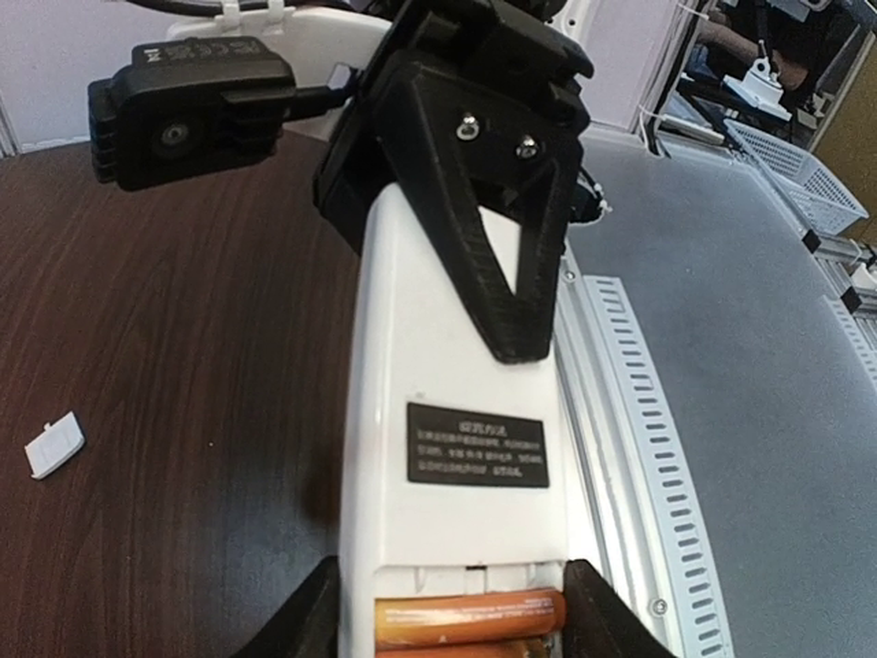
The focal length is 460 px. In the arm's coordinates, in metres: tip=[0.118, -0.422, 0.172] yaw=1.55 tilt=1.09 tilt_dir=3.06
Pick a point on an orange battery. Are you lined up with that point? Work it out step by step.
Orange battery: at (510, 616)
Where the gripper would land, going straight down: (455, 581)
Error right in the picture ≈ 0.009 m
Error up in the picture ≈ -0.009 m
Picture right, in the arm's axes = (cos(yaw), sin(yaw)) = (cos(1.55), sin(1.55)) = (0.021, 1.000)
Picture up, in the arm's axes = (-sin(yaw), cos(yaw)) = (-1.000, 0.021)
Move = error right × picture right + error up × picture up = 0.009 × (0.021, 1.000) + (-0.009) × (-1.000, 0.021) = (0.009, 0.009) m
Target = tip + move = (0.118, -0.422) + (0.009, 0.009) = (0.127, -0.413) m
Distance to move = √(0.009² + 0.009²) = 0.013 m
Lined up (within 0.02 m)? 0.013 < 0.02, so yes
